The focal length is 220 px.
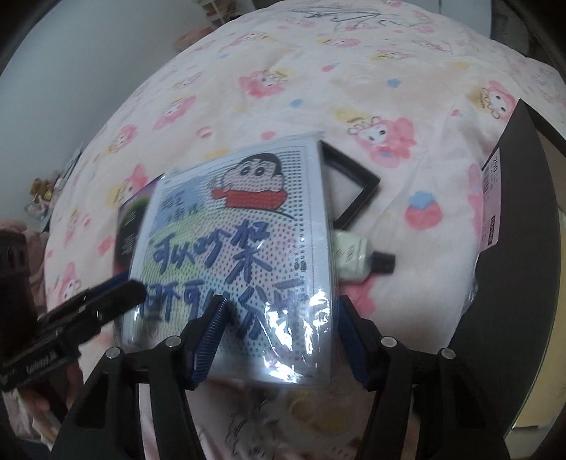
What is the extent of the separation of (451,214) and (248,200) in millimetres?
147

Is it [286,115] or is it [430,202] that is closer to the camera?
[430,202]

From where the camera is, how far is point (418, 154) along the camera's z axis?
0.17 m

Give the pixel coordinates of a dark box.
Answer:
[513,248]

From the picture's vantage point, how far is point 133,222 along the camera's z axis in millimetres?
223

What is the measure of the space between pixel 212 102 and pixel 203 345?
32.6cm

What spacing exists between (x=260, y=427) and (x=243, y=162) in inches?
7.85

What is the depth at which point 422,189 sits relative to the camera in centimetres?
13.8

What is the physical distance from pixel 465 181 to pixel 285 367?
0.616ft

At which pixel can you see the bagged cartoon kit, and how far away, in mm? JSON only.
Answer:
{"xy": [241, 255], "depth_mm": 132}

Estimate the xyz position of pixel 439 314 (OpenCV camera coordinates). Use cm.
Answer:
(9.8, 4.5, 10.5)

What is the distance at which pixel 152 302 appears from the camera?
144 mm

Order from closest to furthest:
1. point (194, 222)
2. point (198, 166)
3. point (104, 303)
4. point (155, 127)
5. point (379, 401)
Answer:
point (379, 401)
point (104, 303)
point (194, 222)
point (198, 166)
point (155, 127)

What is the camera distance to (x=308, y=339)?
10.3 cm

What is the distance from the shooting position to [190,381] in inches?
2.44

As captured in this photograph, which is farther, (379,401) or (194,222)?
(194,222)

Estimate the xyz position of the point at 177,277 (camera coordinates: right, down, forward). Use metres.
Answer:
(-0.075, 0.025, 0.144)

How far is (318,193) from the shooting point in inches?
5.32

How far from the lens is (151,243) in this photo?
0.17 m

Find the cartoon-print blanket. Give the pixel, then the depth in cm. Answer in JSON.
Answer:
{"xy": [354, 88], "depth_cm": 22.5}
